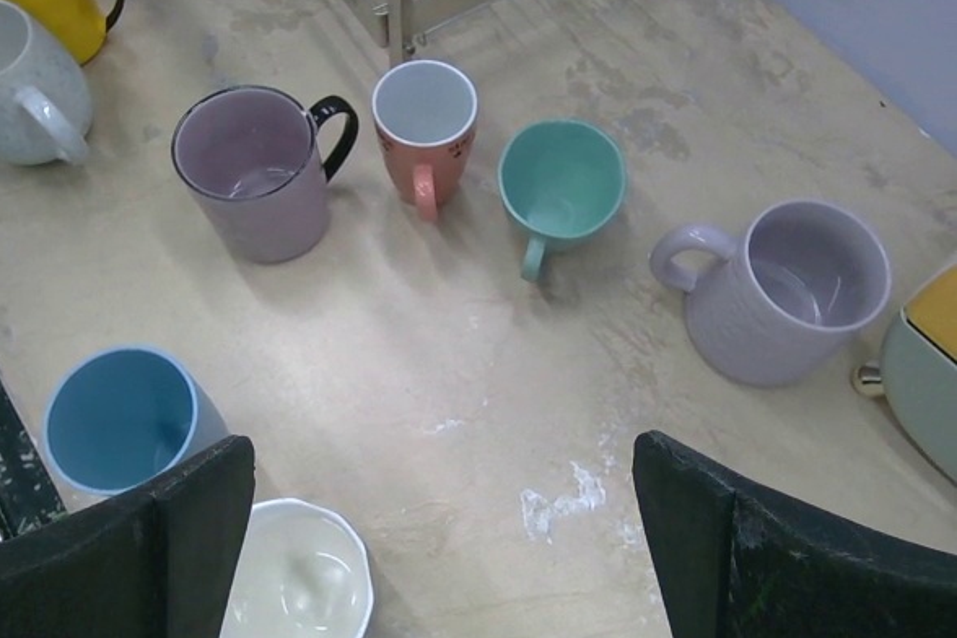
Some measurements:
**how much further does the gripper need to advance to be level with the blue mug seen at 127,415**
Looks like 13 cm.

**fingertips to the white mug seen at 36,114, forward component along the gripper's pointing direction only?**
32 cm.

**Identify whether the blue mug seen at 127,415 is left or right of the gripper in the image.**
Confirmed: left.

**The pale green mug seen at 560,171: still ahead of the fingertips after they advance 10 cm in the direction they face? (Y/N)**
Y

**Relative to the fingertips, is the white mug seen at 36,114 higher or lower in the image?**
The white mug seen at 36,114 is higher in the image.

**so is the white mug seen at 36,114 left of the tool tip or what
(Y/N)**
Y

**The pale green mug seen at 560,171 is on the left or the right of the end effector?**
From what I can see, right.

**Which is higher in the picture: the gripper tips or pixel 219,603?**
The gripper tips are higher in the picture.

